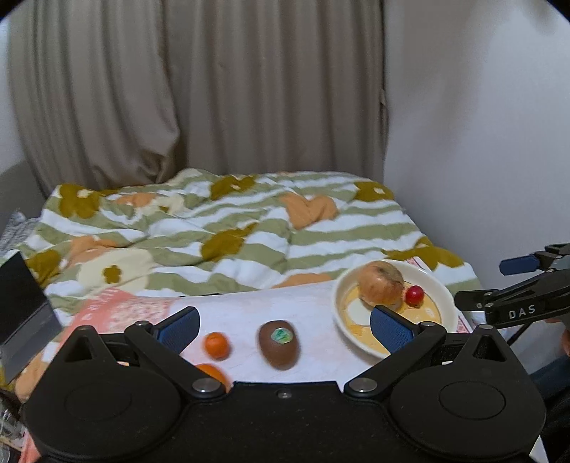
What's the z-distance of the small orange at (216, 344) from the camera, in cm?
32.2 cm

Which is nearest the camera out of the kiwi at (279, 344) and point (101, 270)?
the kiwi at (279, 344)

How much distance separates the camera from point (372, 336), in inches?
13.7 in

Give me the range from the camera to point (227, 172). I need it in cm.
146.1 cm

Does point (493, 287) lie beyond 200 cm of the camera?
no

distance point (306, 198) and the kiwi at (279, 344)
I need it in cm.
84.4 cm

